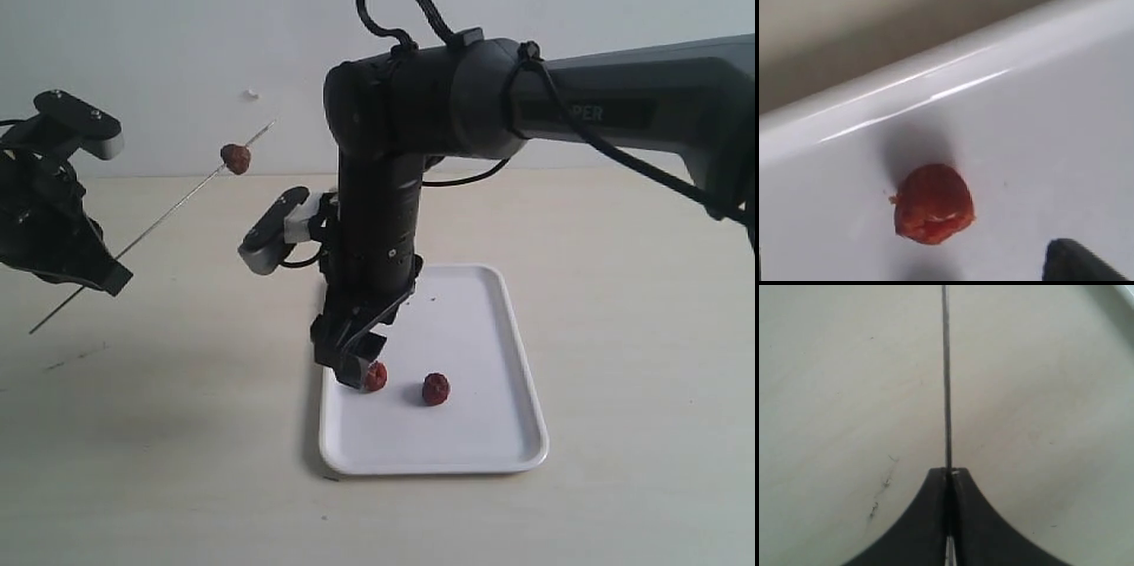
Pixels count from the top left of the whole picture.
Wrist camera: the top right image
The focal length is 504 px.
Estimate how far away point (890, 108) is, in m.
0.170
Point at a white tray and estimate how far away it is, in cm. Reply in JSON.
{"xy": [1109, 73], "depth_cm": 17.1}
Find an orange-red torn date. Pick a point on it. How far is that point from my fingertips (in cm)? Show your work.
Where the fingertips would meet: pixel (899, 267), depth ≈ 12.0 cm
Orange-red torn date: pixel (932, 202), depth ≈ 16.2 cm
Ahead = object depth - fingertip depth = 16.2 - 12.0 = 4.2 cm
Right of the fingertips ≈ 1.0 cm
Down from the fingertips ≈ -1.0 cm
Straight-line distance = √(ahead² + right² + down²) = √(4.2² + 1.0² + (-1.0)²) = 4.4 cm
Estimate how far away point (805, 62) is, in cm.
17.0
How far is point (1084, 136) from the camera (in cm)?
17.6
